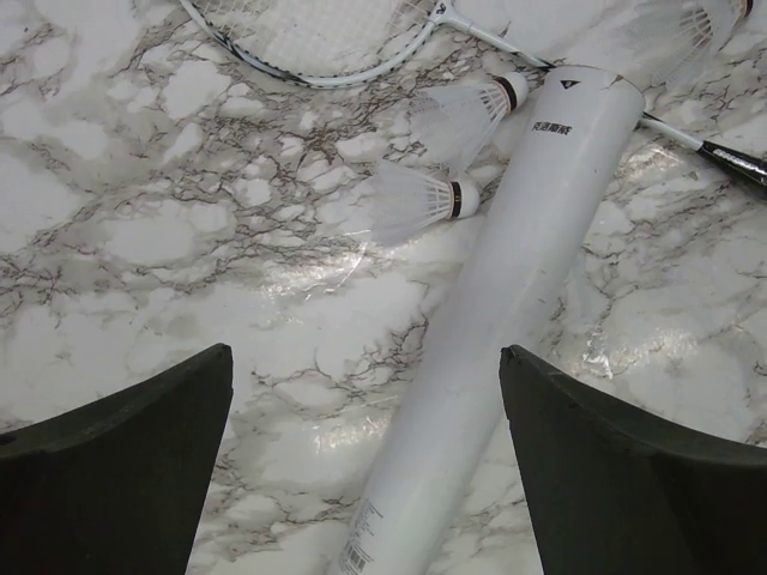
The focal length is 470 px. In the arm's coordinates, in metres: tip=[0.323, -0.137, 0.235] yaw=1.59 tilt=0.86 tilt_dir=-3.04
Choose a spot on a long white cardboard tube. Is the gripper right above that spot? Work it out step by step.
Long white cardboard tube: at (503, 324)
Going straight down, the gripper lands at: (405, 311)
Offset right in the picture ≈ 0.066 m
Offset up in the picture ≈ -0.004 m
Picture right, in the arm's axes = (cos(yaw), sin(yaw)) = (cos(1.59), sin(1.59)) = (-0.019, 1.000)
Picture up, in the arm's axes = (-sin(yaw), cos(yaw)) = (-1.000, -0.019)
Move = offset right × picture right + offset up × picture up = 0.066 × (-0.019, 1.000) + (-0.004) × (-1.000, -0.019) = (0.003, 0.066) m
Goal = tip + move = (0.323, -0.137) + (0.003, 0.066) = (0.326, -0.071) m
Length of the move = √(0.003² + 0.066²) = 0.066 m
Lined up (within 0.02 m)? 0.066 ≥ 0.02, so no
